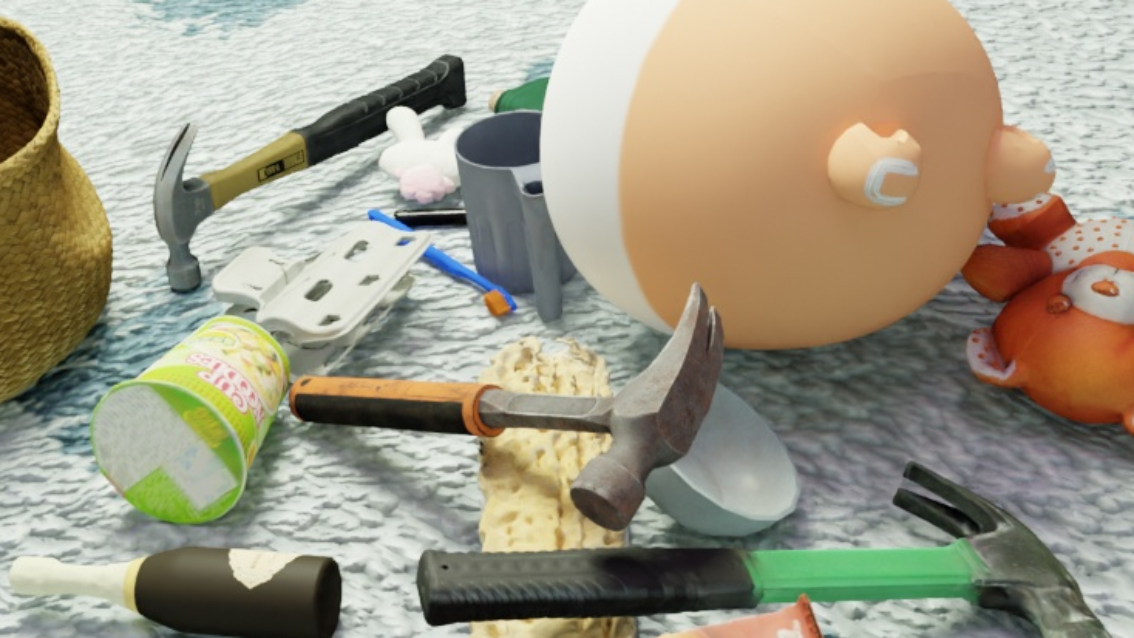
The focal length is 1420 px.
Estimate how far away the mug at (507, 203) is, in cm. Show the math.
Opposite edges: (500, 113), (546, 321)
True size ≈ 14.7 cm
Size in the image = √((546 − 500)² + (321 − 113)²) = 213 px
Depth = focal length × true size ÷ size in the image = 1420 × 14.7 ÷ 213 = 98.0 cm
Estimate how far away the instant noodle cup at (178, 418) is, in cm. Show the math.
Opposite edges: (110, 482), (287, 358)
True size ≈ 13.1 cm
Size in the image = √((287 − 110)² + (482 − 358)²) = 216 px
Depth = focal length × true size ÷ size in the image = 1420 × 13.1 ÷ 216 = 86.1 cm
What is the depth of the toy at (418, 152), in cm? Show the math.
Opposite edges: (414, 111), (414, 203)
True size ≈ 7.3 cm
Size in the image = 203 − 111 = 92 px
Depth = focal length × true size ÷ size in the image = 1420 × 7.3 ÷ 92 = 112.7 cm
